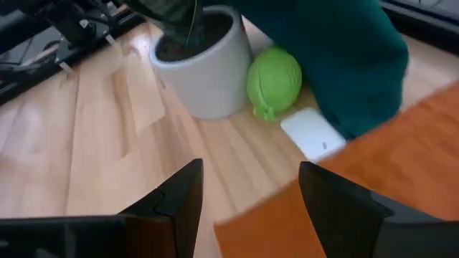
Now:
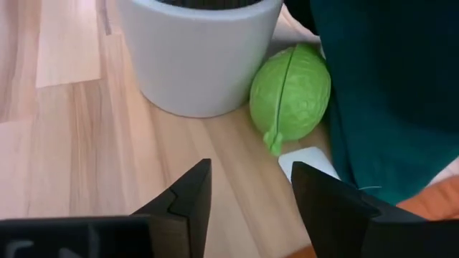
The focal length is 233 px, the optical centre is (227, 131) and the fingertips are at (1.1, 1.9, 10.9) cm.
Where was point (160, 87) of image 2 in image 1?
[195, 105]
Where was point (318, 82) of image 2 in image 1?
[283, 65]
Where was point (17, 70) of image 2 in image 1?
[126, 128]
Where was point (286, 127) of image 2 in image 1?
[272, 101]
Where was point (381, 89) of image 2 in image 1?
[325, 52]
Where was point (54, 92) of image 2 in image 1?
[145, 131]
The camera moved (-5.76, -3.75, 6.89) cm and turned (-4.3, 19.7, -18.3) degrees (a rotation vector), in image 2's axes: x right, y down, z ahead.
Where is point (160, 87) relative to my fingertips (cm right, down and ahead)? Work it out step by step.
Match in image 1: (195, 105)
Lens distortion: small
With the camera's turn undone = (195, 105) rotated by (4.3, -19.7, 18.3) degrees = (121, 60)
Disparity in x = 121 − 160 = -39 px
Pixels from centre = 121 − 227 = -106 px
Depth = (focal length × move right − pixels from centre × move ahead) ÷ disparity = (233 × (-5.76) − (-106) × 6.89) ÷ (-39) = (-1342.08 − (-730.34)) ÷ (-39) = -611.74 ÷ (-39) = 15.7 cm
Right of the camera = (x − centre x) × depth ÷ focal length = (160 − 227) × 15.7 ÷ 233 = -4.5 cm
Down from the camera = (y − centre y) × depth ÷ focal length = (87 − 131) × 15.7 ÷ 233 = -3.0 cm
Offset = (right, down, depth) − fingertips = (-4.5, -3.0, 15.7) − (1.1, 1.9, 10.9) = (-5.6, -4.9, 4.8) cm
Is that point where the fingertips would close? no
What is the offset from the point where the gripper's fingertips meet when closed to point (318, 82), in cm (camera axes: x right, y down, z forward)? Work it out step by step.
Match in image 1: (283, 65)
Lens distortion: small
With the camera's turn undone = (283, 65) rotated by (4.3, -19.7, 18.3) degrees = (224, 57)
Disparity in x = 224 − 318 = -94 px
Pixels from centre = 224 − 227 = -3 px
Depth = (focal length × move right − pixels from centre × move ahead) ÷ disparity = (233 × (-5.76) − (-3) × 6.89) ÷ (-94) = (-1342.08 − (-20.67)) ÷ (-94) = -1321.41 ÷ (-94) = 14.1 cm
Right of the camera = (x − centre x) × depth ÷ focal length = (318 − 227) × 14.1 ÷ 233 = 5.5 cm
Down from the camera = (y − centre y) × depth ÷ focal length = (82 − 131) × 14.1 ÷ 233 = -3.0 cm
Offset = (right, down, depth) − fingertips = (5.5, -3.0, 14.1) − (1.1, 1.9, 10.9) = (4.4, -4.9, 3.2) cm
Is that point where the fingertips would close? no
